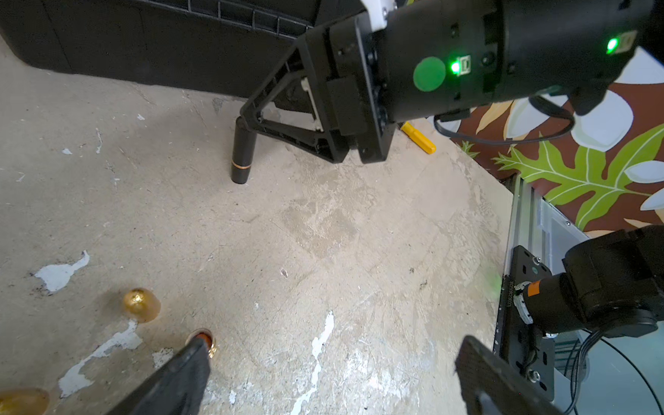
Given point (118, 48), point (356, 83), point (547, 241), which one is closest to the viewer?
point (356, 83)

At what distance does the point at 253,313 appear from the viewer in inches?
9.13

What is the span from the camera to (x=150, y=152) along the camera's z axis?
26.9 cm

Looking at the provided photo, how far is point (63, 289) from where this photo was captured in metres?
0.193

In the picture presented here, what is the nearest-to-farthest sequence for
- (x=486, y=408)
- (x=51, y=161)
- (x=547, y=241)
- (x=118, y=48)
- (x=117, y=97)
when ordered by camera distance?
1. (x=486, y=408)
2. (x=51, y=161)
3. (x=118, y=48)
4. (x=117, y=97)
5. (x=547, y=241)

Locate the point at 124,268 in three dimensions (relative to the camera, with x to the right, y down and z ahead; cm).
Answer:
(-17.1, 4.7, 21.3)

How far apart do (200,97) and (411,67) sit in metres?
0.297

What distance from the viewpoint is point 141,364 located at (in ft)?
0.619

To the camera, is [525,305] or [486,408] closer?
[486,408]

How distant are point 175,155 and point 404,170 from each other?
0.319m

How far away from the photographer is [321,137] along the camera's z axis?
0.511 ft

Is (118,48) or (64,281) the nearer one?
(64,281)

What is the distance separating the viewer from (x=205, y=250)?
243mm

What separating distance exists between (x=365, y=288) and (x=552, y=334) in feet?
0.882

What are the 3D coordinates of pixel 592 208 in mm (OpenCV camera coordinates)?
(533, 1, 508)

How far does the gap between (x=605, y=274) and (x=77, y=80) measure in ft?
1.945

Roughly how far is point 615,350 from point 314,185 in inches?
20.71

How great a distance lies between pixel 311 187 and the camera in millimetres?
327

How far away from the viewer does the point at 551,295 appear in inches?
12.36

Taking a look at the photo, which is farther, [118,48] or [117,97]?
[117,97]

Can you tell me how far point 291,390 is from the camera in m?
0.215

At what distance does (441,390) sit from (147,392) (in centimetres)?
28.6

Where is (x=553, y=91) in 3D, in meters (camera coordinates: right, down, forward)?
(0.106, -0.052, 0.120)
